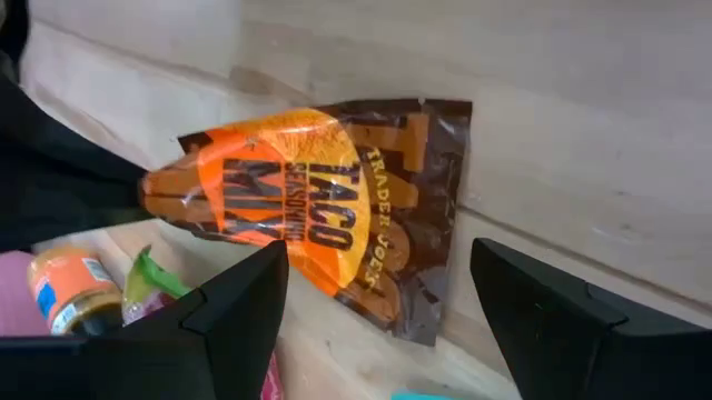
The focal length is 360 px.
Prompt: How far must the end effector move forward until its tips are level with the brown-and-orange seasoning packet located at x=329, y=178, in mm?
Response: 31 millimetres.

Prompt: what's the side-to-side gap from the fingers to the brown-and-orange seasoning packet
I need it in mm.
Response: Left 19 millimetres.

